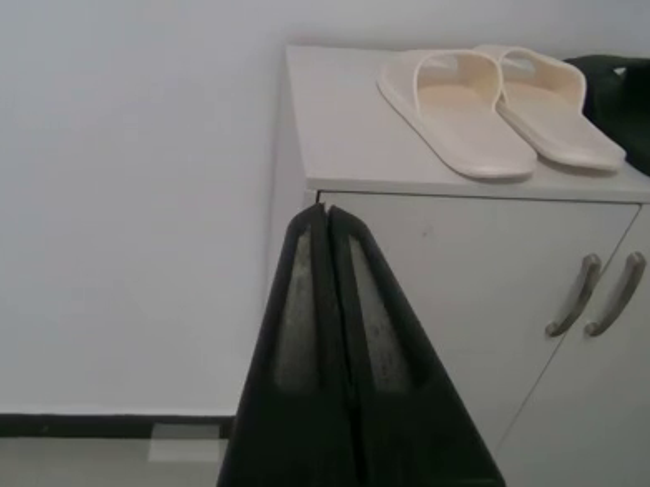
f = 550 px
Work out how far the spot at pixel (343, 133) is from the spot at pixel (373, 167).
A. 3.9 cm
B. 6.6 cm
A. 3.9 cm
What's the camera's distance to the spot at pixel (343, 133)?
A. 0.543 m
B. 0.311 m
B. 0.311 m
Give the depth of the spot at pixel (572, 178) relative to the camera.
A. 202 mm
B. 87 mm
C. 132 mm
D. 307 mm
D. 307 mm
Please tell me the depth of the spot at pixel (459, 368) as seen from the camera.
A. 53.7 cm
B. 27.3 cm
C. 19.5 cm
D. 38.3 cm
D. 38.3 cm
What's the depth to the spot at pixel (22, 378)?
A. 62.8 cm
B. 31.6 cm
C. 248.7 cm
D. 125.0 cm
A. 62.8 cm
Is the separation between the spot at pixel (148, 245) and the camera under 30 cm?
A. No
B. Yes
A. No
